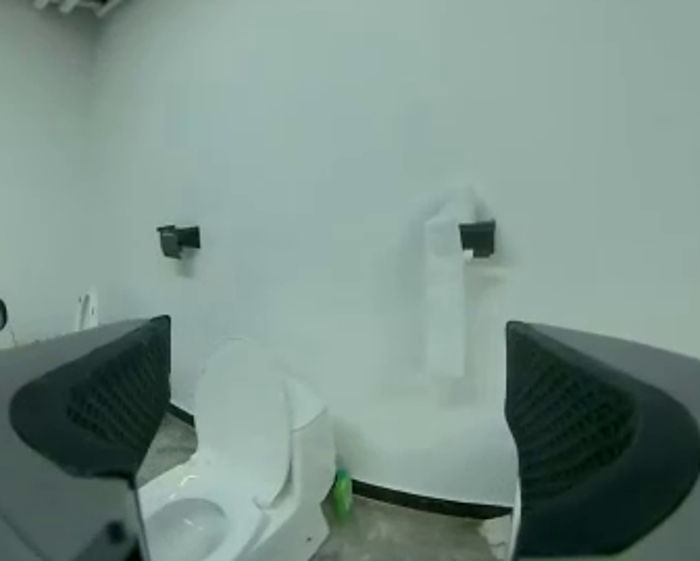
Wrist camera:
(1) Depth to the roll near (x=451, y=276), please. Measure in centimetres.
Solution: The distance from the camera to the roll near (x=451, y=276) is 80.3 centimetres.
(2) Depth to the surface at (x=409, y=401), please. Measure in centimetres.
Solution: The distance from the camera to the surface at (x=409, y=401) is 106.6 centimetres.
(3) Depth to the surface at (x=476, y=188), please. Measure in centimetres.
Solution: The distance from the camera to the surface at (x=476, y=188) is 80.6 centimetres.
(4) Depth to the surface at (x=126, y=201), please. Measure in centimetres.
Solution: The distance from the camera to the surface at (x=126, y=201) is 146.9 centimetres.
(5) Depth to the surface at (x=376, y=307), please. Measure in centimetres.
Solution: The distance from the camera to the surface at (x=376, y=307) is 102.0 centimetres.
(6) Depth to the surface at (x=67, y=136), please. Measure in centimetres.
Solution: The distance from the camera to the surface at (x=67, y=136) is 141.1 centimetres.
